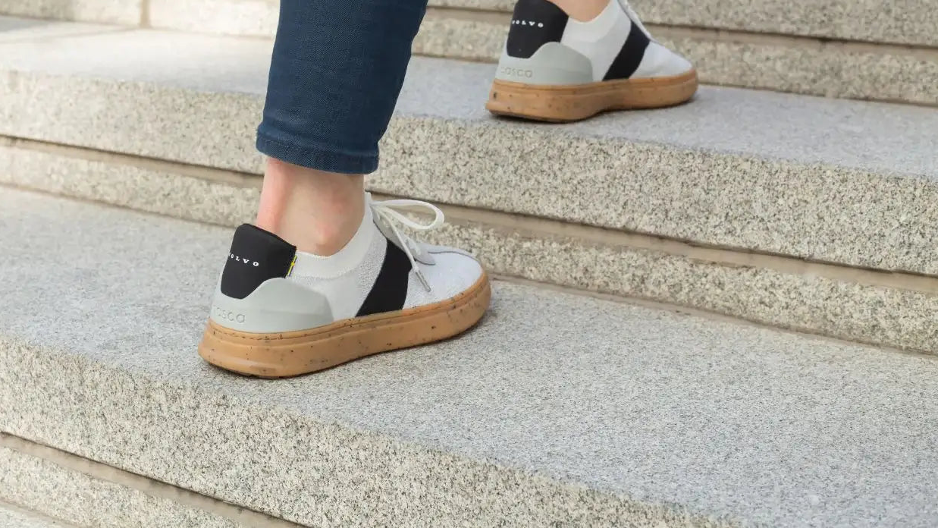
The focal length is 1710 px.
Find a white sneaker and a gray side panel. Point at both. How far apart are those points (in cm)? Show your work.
White sneaker: pixel (339, 297), depth: about 144.7 cm
Gray side panel: pixel (273, 308), depth: about 141.7 cm
Gap in the image plane: about 5.5 cm
Depth gap = 144.7 - 141.7 = 3.0 cm
Total distance = sqrt(gap in the image plane^2 + depth gap^2) = sqrt(5.5^2 + 3.0^2) = 6.3 cm
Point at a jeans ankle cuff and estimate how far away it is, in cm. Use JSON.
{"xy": [313, 155], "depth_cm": 134.5}
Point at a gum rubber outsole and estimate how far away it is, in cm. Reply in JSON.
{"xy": [341, 337], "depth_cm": 146.3}
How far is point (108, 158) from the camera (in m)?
1.998
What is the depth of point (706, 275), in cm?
163.9
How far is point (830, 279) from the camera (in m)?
1.588
